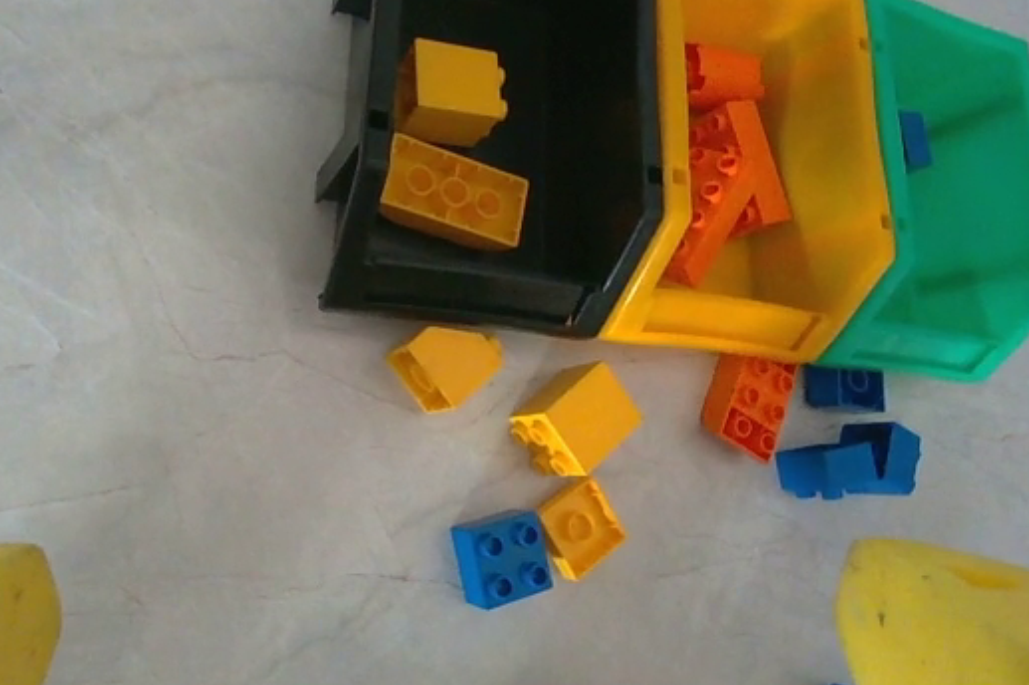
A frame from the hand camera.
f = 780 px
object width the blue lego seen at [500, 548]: 3.4 cm
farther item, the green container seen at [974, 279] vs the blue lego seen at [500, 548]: the green container
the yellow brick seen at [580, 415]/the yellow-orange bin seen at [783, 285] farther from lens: the yellow-orange bin
